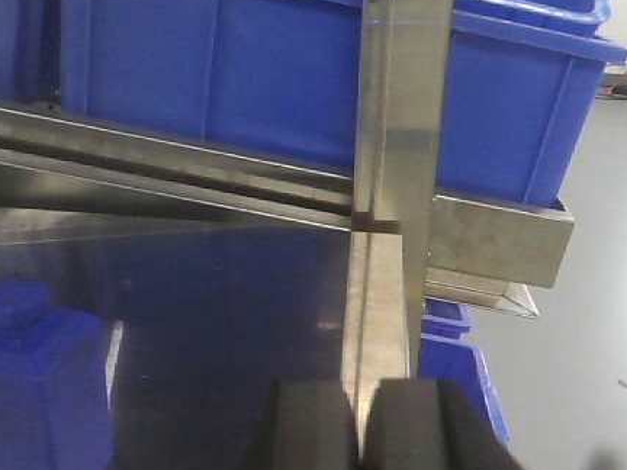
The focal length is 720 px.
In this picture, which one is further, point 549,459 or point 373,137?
point 549,459

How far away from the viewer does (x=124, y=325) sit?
422mm

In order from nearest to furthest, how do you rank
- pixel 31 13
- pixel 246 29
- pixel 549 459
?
pixel 246 29, pixel 31 13, pixel 549 459

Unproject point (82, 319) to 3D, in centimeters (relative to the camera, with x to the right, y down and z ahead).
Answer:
(-8.9, 3.3, 28.6)

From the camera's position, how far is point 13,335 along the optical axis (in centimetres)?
26.5

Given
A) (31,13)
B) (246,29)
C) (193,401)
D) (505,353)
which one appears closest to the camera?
(193,401)

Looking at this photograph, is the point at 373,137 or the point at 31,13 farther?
the point at 31,13

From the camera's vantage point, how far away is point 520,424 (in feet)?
4.907

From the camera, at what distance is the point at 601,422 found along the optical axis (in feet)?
4.922

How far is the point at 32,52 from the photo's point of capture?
65.3cm

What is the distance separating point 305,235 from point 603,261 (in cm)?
192.6

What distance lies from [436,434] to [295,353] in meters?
0.305

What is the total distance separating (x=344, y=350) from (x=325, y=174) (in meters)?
0.227

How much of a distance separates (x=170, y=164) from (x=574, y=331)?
1.503m

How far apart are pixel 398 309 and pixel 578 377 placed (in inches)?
53.42

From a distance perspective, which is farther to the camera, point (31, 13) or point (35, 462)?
point (31, 13)

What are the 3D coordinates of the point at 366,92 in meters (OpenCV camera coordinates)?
(0.039, -0.105, 0.527)

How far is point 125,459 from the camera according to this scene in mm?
320

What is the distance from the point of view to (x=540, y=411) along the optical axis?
5.029ft

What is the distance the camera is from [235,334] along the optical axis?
1.373 ft

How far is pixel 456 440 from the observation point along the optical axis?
0.320ft

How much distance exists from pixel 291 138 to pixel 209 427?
1.078 ft

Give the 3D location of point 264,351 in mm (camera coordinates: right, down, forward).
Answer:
(-27, 65, 402)
